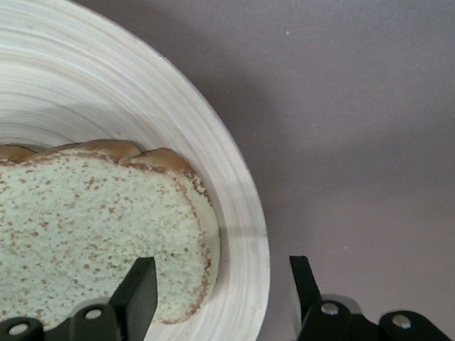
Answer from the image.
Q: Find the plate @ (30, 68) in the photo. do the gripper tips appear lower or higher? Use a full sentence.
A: The gripper tips are lower in the photo.
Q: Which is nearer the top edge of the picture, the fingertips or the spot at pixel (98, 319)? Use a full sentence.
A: The fingertips are closer to the top edge than the spot at pixel (98, 319).
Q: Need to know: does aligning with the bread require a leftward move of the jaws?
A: yes
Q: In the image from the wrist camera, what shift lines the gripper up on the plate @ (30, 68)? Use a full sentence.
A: Move 4.0 in to the left and 3.5 in up to align with the plate.
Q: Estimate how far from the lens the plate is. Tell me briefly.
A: It's about 7.7 in away.
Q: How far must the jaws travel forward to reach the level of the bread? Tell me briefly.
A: That'd be 1.9 in.
